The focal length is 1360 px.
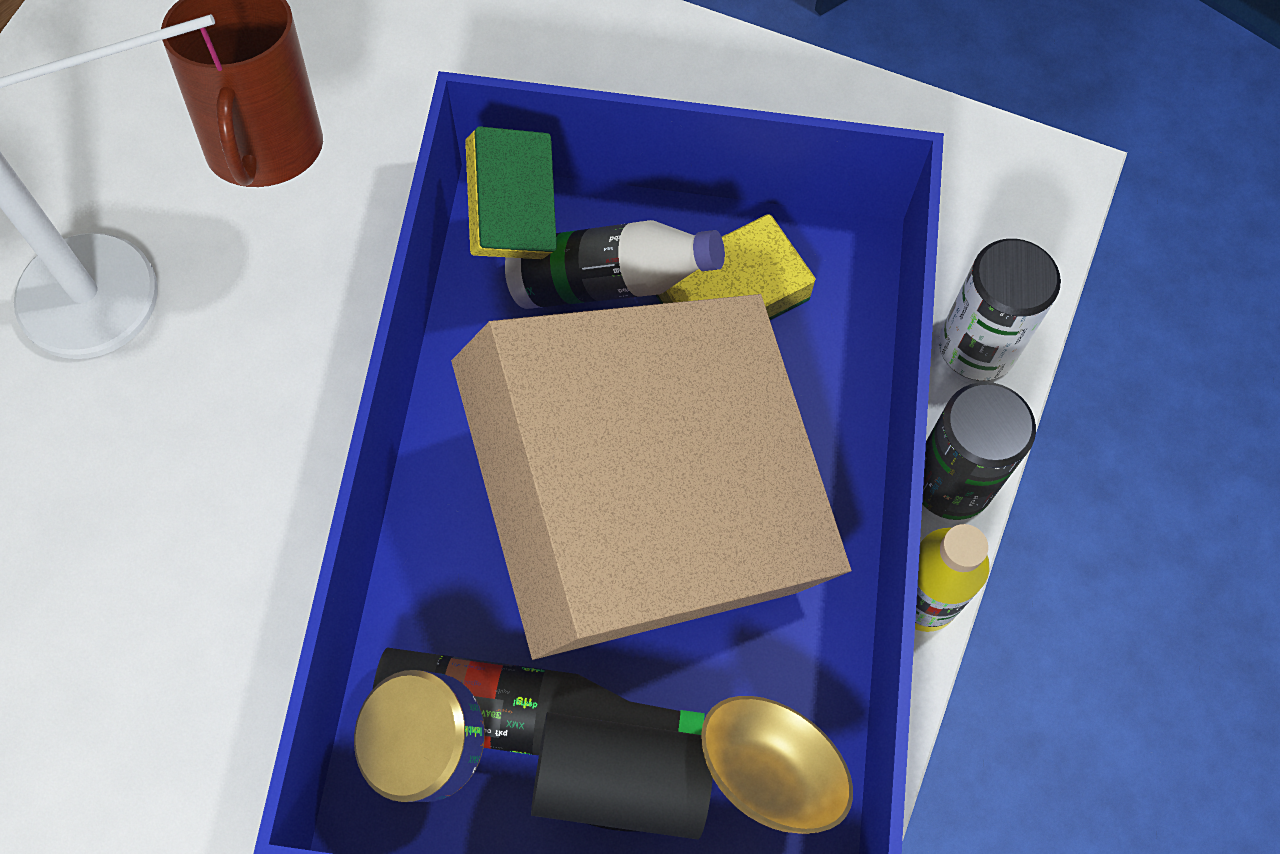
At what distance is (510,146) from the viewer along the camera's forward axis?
1.039 m

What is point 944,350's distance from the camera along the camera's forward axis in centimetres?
110.7

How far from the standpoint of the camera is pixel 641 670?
1.011 m

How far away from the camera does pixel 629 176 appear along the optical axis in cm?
116.2

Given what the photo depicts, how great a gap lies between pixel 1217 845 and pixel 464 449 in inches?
41.50

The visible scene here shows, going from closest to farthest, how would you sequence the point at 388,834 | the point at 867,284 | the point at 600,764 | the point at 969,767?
the point at 600,764, the point at 388,834, the point at 867,284, the point at 969,767

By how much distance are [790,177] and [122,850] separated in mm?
724

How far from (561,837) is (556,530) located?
24.2 cm

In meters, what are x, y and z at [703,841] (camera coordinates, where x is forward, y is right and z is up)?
(0.965, 0.045, -0.294)

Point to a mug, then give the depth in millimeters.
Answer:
[247,92], 917 millimeters

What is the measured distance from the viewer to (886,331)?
1124 mm

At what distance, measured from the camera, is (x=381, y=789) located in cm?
89.0

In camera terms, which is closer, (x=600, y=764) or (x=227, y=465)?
(x=600, y=764)

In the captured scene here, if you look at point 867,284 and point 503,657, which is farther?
point 867,284

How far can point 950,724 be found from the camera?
1620mm

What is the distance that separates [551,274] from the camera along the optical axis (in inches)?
41.98

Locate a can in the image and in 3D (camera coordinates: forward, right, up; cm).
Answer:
(419, 736), at (88.8, -14.4, -20.2)

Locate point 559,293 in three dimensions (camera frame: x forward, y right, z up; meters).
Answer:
(1.074, -0.064, 0.105)

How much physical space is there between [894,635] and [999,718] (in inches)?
30.01
